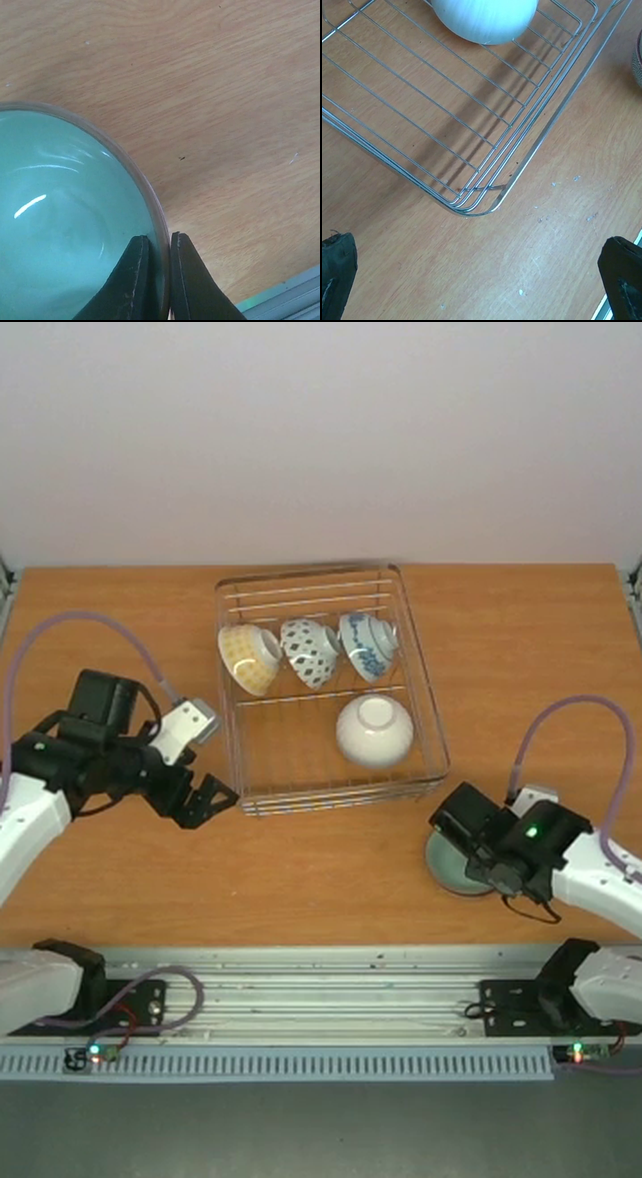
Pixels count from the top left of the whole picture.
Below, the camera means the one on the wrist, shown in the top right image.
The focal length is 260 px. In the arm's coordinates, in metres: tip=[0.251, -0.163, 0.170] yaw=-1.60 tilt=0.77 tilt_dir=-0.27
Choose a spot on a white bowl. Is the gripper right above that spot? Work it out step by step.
White bowl: pixel (484, 17)
Where the gripper would land: (440, 241)
Offset right in the image ≈ 0.028 m
Offset up in the image ≈ 0.209 m
Image right, in the arm's axes = (cos(yaw), sin(yaw)) = (cos(-1.60), sin(-1.60)) = (-0.029, -1.000)
Image up, in the arm's axes = (-sin(yaw), cos(yaw)) = (1.000, -0.029)
Move = offset right × image right + offset up × image up = 0.028 × (-0.029, -1.000) + 0.209 × (1.000, -0.029) = (0.208, -0.034) m
New position = tip + move = (0.251, -0.163) + (0.208, -0.034) = (0.459, -0.197) m
Distance to move = √(0.208² + (-0.034)²) = 0.211 m
Lined up (within 0.02 m)? 0.211 ≥ 0.02, so no
